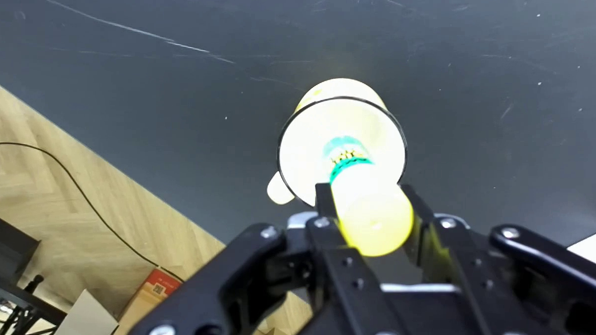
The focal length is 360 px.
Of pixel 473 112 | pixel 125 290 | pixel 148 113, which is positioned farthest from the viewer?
pixel 125 290

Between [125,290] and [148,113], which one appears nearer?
[148,113]

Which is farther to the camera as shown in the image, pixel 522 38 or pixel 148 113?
pixel 148 113

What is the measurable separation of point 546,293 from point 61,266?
182.0 cm

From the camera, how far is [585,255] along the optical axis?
38.0 centimetres

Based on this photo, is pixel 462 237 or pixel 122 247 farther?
pixel 122 247

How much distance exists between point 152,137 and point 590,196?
1.439 feet

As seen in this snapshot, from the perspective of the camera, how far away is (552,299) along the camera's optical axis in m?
0.108

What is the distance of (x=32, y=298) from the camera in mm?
1378

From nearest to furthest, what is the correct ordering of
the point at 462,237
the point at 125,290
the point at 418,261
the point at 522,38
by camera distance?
the point at 462,237
the point at 418,261
the point at 522,38
the point at 125,290

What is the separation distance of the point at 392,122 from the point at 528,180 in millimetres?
198

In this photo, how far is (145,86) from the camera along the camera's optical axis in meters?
0.349

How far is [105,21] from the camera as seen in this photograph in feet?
1.071

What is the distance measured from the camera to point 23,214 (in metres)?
1.422

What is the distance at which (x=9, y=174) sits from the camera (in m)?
1.343

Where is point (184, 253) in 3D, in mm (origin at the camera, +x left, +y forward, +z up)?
(446, 1435, -340)

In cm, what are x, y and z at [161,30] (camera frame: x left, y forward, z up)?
(12.2, 32.5, 12.2)

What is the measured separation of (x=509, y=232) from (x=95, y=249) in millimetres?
1640

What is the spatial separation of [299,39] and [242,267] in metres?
0.257

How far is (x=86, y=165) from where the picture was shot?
4.241 feet

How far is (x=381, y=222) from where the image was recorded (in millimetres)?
147

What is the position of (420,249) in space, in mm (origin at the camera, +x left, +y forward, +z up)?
(-46, 137, -31)

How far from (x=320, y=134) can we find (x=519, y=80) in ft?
0.639
